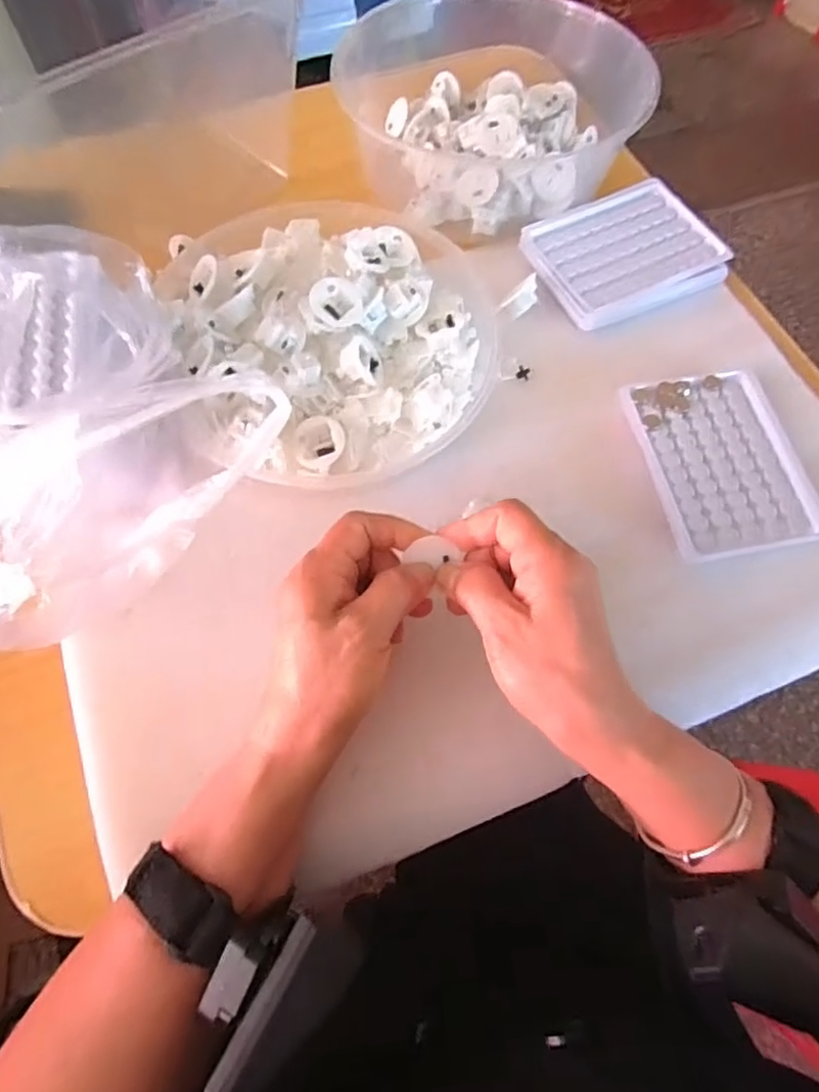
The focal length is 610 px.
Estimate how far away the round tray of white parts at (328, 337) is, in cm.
40.5
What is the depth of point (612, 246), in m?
0.450
